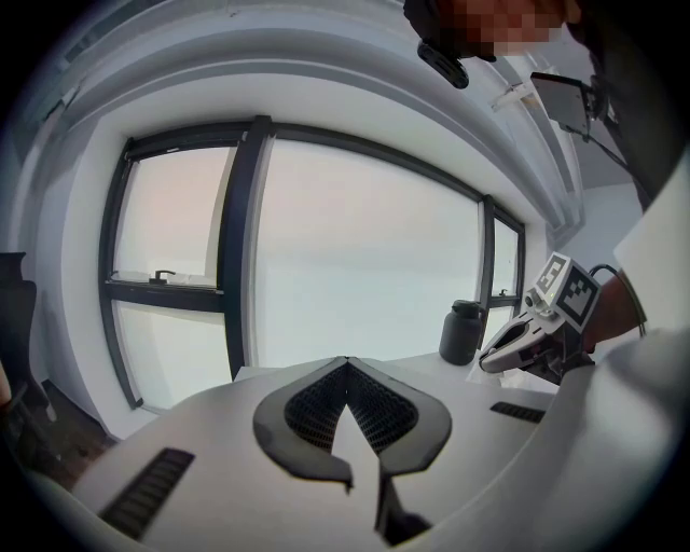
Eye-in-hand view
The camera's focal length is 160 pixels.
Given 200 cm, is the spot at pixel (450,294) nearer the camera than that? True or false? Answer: True
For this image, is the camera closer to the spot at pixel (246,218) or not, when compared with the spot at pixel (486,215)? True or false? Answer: True
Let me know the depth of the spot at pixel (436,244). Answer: Roughly 95.4 cm
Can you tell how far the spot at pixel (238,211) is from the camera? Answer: Roughly 56.7 cm
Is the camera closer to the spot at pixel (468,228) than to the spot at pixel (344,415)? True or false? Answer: False
